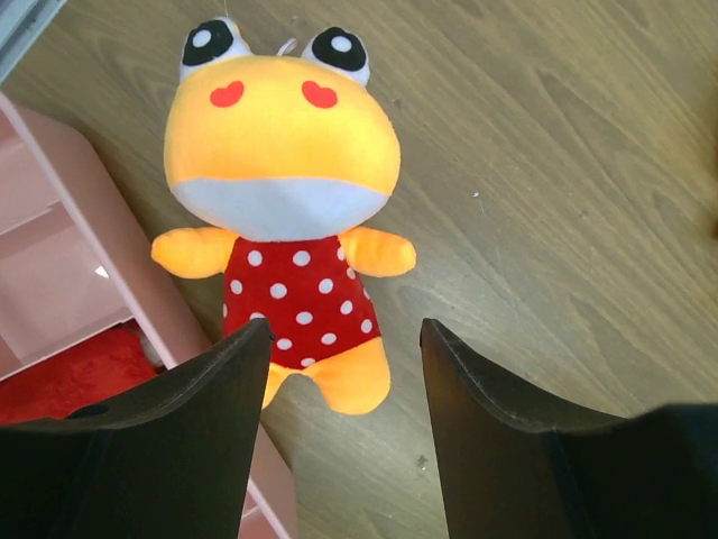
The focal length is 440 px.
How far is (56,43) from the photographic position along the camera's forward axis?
0.24m

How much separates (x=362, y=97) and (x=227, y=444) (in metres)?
0.17

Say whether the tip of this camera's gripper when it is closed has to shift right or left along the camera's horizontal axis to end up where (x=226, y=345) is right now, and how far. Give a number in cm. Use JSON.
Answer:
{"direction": "left", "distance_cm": 3.0}

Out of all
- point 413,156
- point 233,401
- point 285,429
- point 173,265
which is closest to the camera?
point 233,401

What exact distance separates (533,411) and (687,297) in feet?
1.12

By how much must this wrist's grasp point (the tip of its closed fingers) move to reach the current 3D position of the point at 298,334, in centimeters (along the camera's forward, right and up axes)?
(8.2, -2.7, -1.2)

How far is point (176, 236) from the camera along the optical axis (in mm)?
217

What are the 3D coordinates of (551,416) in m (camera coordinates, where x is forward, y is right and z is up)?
(0.069, 0.030, -0.022)

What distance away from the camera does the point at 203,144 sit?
195mm

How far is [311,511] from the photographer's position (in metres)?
0.32

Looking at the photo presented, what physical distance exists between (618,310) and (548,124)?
0.486 feet

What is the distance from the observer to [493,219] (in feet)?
0.98

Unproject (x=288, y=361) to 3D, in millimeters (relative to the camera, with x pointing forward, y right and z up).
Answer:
(241, -40, -47)

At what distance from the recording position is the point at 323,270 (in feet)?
0.73

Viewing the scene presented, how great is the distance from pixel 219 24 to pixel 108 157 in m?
0.11

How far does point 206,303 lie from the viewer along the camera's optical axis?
283 mm

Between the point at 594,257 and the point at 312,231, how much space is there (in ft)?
0.71

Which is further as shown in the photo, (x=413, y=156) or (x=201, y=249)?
(x=413, y=156)

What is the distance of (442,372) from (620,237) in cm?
26.9

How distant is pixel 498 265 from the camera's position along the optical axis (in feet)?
1.00

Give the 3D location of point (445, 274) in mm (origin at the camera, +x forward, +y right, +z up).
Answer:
(302, 58, 0)

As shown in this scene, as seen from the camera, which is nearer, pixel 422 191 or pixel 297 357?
pixel 297 357

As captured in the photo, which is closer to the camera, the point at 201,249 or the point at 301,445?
the point at 201,249

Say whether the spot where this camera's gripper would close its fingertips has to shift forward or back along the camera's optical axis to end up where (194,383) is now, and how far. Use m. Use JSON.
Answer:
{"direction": "back", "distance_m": 0.059}

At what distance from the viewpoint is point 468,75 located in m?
0.28

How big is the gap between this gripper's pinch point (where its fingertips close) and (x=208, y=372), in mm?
59

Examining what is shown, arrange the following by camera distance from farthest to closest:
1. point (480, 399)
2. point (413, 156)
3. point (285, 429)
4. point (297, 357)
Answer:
point (285, 429), point (413, 156), point (297, 357), point (480, 399)
